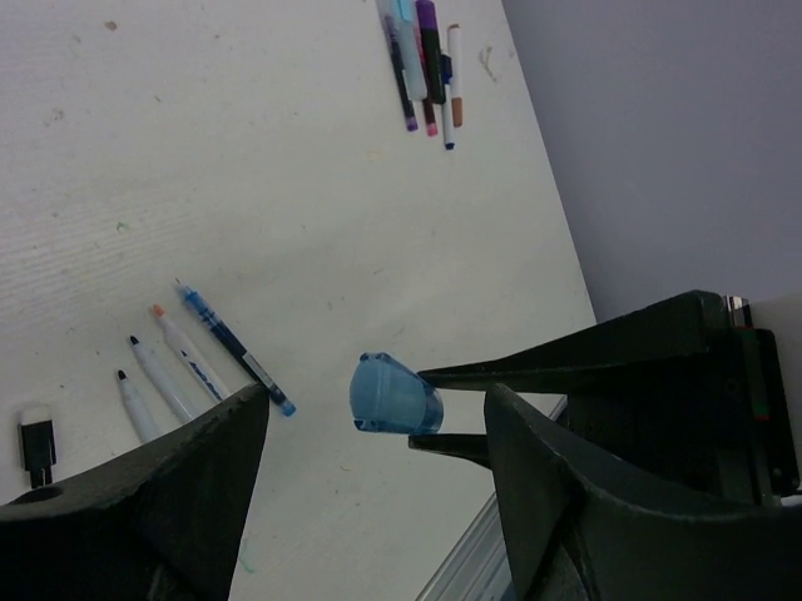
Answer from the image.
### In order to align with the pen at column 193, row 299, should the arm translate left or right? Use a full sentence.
Compared with the jaws, the pen at column 193, row 299 is off to the left.

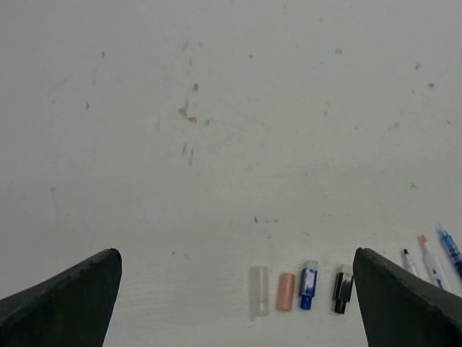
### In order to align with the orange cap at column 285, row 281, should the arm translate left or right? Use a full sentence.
Compared with the jaws, the orange cap at column 285, row 281 is off to the right.

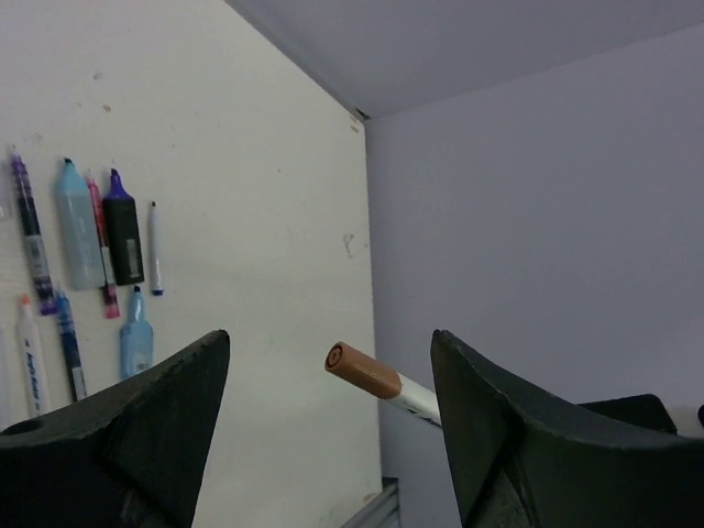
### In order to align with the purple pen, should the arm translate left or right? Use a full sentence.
Compared with the jaws, the purple pen is off to the left.

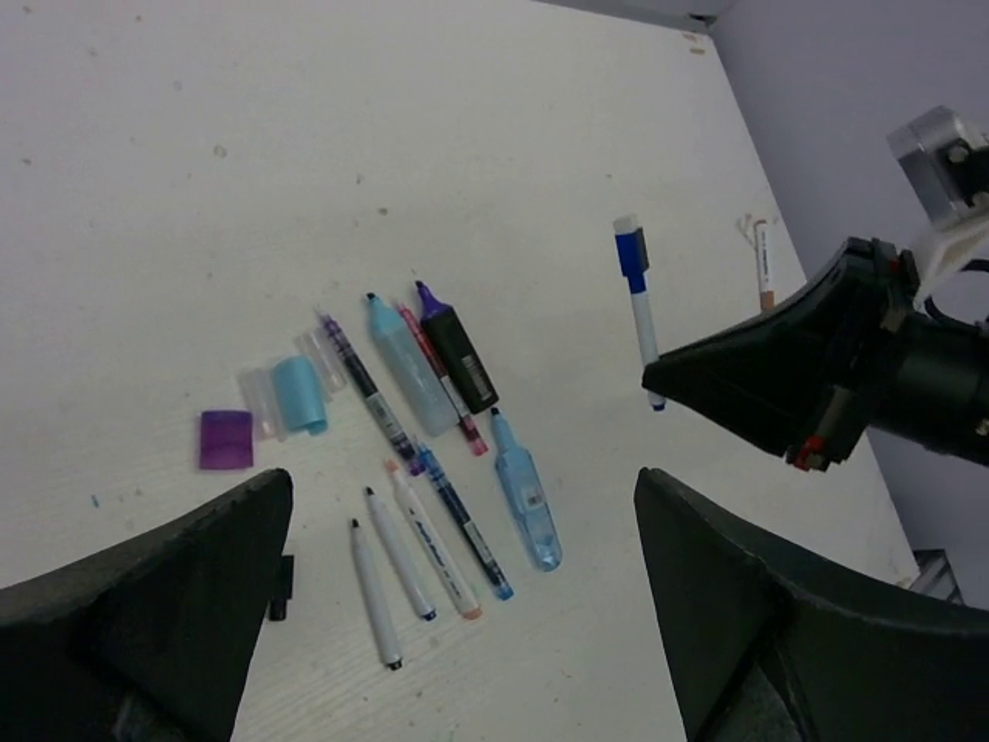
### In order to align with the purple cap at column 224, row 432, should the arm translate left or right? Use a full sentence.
Compared with the jaws, the purple cap at column 224, row 432 is off to the left.

